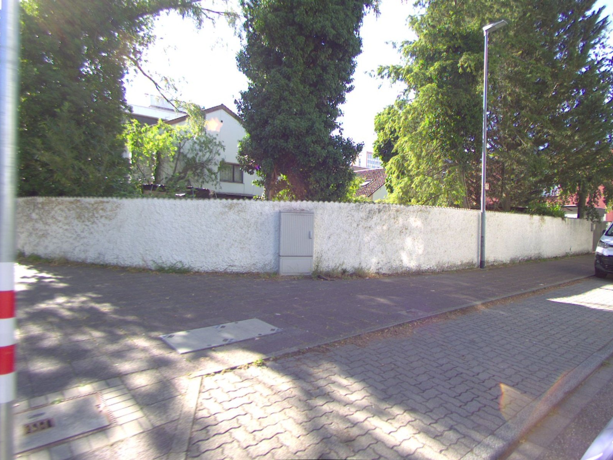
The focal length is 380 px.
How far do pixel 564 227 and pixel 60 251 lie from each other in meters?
18.7

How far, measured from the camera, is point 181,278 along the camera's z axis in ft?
25.1

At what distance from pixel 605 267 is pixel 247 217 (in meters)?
10.3

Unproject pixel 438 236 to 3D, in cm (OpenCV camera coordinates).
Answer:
(356, 17, 1012)

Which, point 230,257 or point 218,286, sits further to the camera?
point 230,257

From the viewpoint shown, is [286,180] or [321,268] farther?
[286,180]

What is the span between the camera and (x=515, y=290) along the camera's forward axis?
768cm

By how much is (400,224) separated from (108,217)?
6960 millimetres

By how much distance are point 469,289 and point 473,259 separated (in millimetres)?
4146

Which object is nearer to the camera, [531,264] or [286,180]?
[286,180]

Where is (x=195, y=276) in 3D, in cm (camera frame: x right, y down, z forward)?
(-225, 93, 792)

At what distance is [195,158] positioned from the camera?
22.6m

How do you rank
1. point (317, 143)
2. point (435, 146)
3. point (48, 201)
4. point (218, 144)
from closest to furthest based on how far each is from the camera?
point (317, 143), point (48, 201), point (435, 146), point (218, 144)

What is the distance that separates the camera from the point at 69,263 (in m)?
9.20

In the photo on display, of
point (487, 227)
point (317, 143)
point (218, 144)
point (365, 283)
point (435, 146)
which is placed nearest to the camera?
point (365, 283)

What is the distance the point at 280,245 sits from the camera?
338 inches

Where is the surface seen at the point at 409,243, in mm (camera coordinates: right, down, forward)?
(2644, 329, 9640)

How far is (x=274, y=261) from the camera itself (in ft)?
28.6

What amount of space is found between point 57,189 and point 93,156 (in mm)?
1379

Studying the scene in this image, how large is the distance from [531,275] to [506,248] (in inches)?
111

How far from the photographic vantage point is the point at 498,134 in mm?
16580

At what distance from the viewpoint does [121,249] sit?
893 cm

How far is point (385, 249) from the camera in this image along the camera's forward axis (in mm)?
9346
